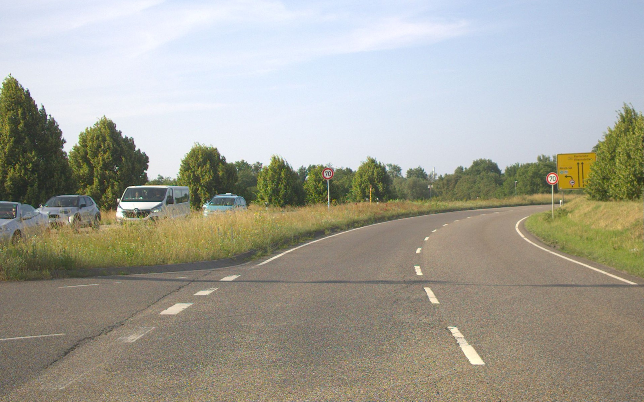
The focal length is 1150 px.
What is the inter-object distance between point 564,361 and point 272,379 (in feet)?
9.83

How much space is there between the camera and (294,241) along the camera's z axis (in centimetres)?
3435

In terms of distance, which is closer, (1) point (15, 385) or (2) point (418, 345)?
(1) point (15, 385)

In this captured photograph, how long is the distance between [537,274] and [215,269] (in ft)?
21.4

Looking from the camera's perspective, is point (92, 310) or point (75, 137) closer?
point (92, 310)

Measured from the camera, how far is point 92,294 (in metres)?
17.6

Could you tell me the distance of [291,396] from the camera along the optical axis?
900cm

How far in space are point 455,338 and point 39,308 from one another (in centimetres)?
598

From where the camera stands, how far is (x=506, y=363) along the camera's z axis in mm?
10600

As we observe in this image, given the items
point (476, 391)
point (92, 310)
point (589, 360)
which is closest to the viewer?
point (476, 391)

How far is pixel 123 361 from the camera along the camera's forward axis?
35.2 feet

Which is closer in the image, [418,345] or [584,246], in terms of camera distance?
[418,345]

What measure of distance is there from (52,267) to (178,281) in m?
2.33

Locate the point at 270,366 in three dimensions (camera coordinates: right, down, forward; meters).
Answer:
(-0.45, 1.54, 10.46)

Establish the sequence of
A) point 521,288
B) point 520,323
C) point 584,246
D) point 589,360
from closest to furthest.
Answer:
point 589,360 → point 520,323 → point 521,288 → point 584,246

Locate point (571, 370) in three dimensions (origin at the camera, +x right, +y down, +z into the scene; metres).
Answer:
(2.27, 1.55, 10.37)

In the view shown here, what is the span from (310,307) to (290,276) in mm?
5706

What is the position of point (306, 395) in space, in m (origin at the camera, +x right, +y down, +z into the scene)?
(-0.11, 1.54, 8.93)

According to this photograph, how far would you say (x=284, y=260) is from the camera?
90.0 ft

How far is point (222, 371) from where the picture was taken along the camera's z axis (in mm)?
10096

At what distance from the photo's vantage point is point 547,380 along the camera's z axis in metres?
9.75

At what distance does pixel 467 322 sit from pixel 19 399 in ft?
22.5

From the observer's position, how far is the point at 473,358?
35.8ft
